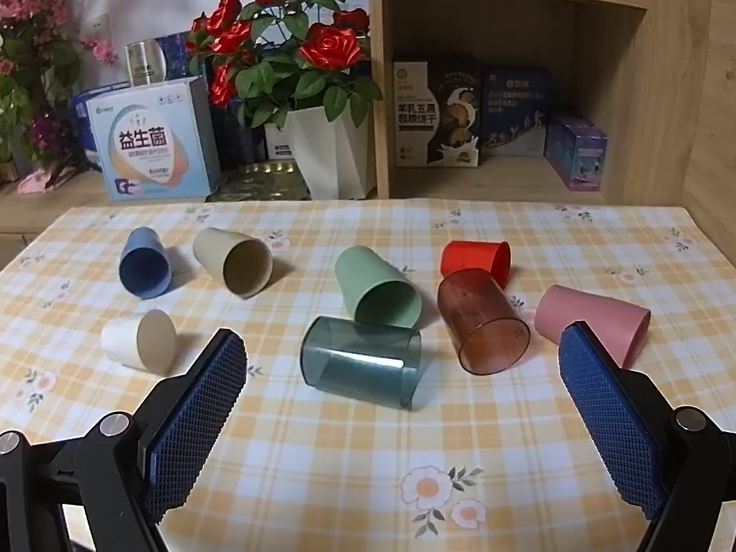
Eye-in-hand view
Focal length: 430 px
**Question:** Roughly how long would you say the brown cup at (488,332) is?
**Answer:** 105 millimetres

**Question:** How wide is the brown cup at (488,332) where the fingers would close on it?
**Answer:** 59 millimetres

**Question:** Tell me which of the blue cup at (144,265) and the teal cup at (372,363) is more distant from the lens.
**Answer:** The blue cup

